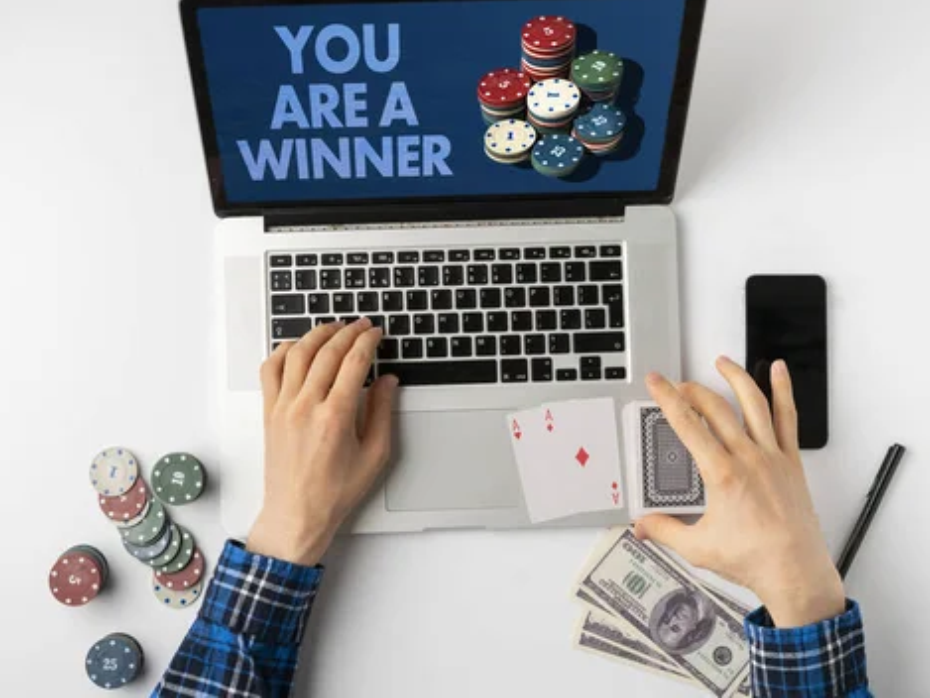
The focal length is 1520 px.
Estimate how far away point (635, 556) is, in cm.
119.1
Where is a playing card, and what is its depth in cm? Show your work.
Pixel: (568, 459)
Edge pixels: (558, 403), (580, 512)
Size in the image = sqrt((580 - 558)^2 + (512 - 403)^2) = 111 px
Real size: about 8.6 cm
Distance = focal length * real size / size in the image = 1520 * 8.6 / 111 = 117.8 cm
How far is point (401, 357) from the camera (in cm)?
118.4
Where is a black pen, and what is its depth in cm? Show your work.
Pixel: (871, 506)
Edge pixels: (839, 574), (899, 445)
Size in the image = sqrt((899 - 839)^2 + (574 - 445)^2) = 142 px
Real size: about 11.1 cm
Distance = focal length * real size / size in the image = 1520 * 11.1 / 142 = 118.8 cm
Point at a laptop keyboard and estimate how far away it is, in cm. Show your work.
Pixel: (466, 308)
Edge pixels: (268, 296), (625, 324)
Size in the image = sqrt((625 - 268)^2 + (324 - 296)^2) = 358 px
Real size: about 27.9 cm
Distance = focal length * real size / size in the image = 1520 * 27.9 / 358 = 118.5 cm
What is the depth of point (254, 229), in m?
1.190
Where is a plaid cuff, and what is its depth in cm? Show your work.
Pixel: (260, 595)
Edge pixels: (211, 583), (312, 607)
Size in the image = sqrt((312 - 211)^2 + (607 - 583)^2) = 104 px
Real size: about 7.8 cm
Distance = focal length * real size / size in the image = 1520 * 7.8 / 104 = 114.0 cm
